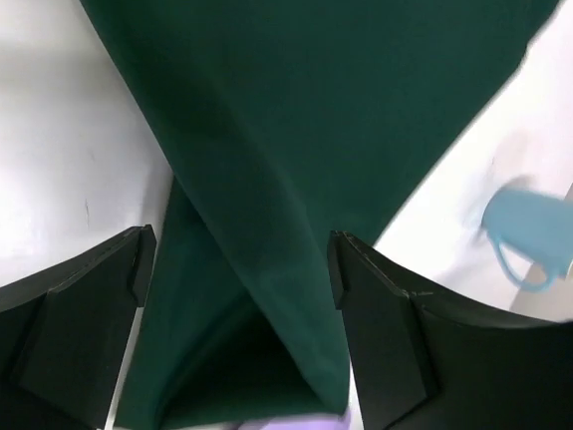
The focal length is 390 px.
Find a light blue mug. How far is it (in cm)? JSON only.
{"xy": [531, 222], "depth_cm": 43.9}
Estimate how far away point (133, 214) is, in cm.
22.3
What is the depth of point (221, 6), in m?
0.189
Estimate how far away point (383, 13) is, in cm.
24.9
